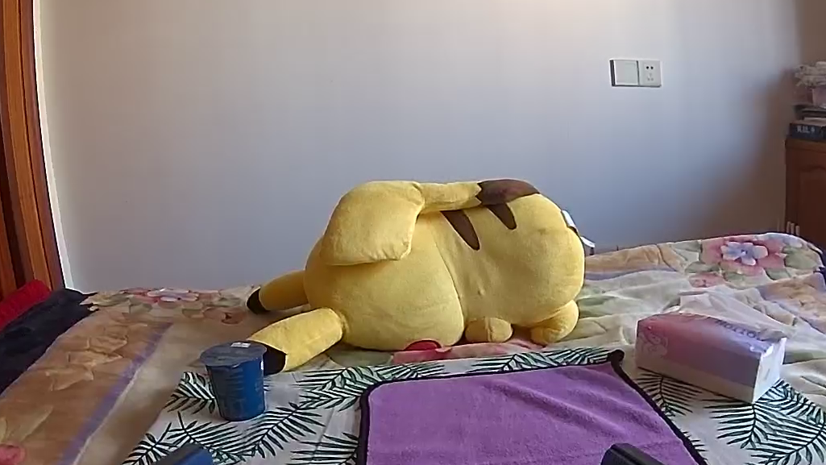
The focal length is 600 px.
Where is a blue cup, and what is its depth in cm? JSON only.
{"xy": [233, 364], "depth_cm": 55.5}
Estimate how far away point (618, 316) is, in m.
0.83
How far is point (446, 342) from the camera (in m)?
0.77
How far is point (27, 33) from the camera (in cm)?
145.8
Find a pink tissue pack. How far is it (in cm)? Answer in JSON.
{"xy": [725, 357], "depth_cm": 53.8}
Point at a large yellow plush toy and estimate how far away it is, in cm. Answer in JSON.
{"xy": [412, 263], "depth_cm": 75.2}
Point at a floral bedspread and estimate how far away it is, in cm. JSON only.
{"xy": [103, 393], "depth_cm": 62.9}
